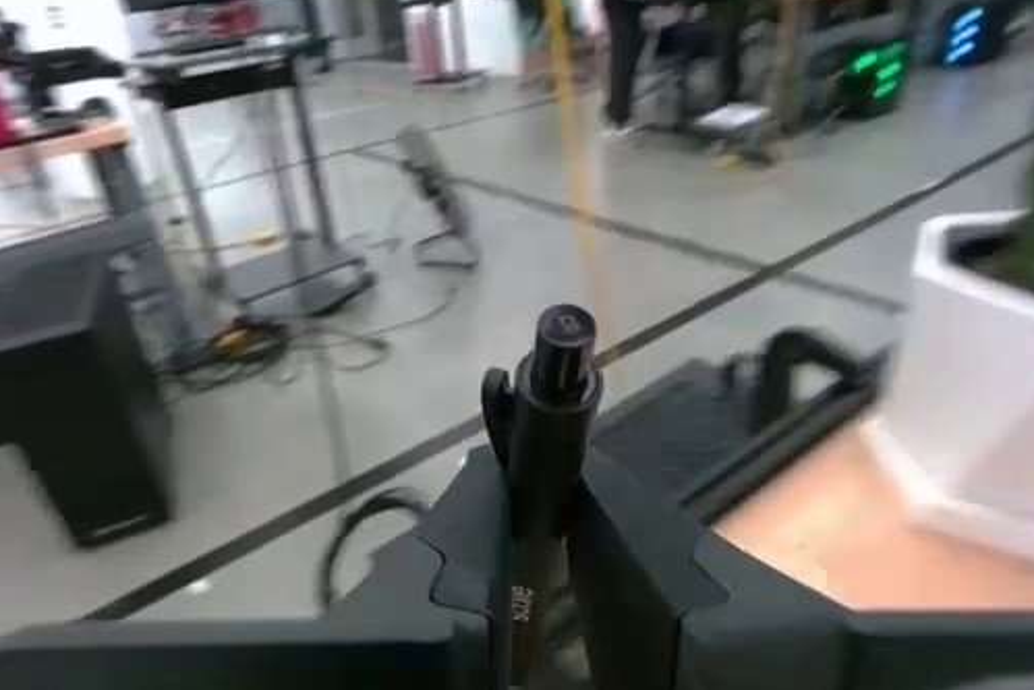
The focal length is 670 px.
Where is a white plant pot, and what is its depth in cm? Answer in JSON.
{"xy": [993, 429], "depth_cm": 31.1}
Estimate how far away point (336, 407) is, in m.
2.070
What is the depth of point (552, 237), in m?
3.101
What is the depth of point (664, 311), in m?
2.387
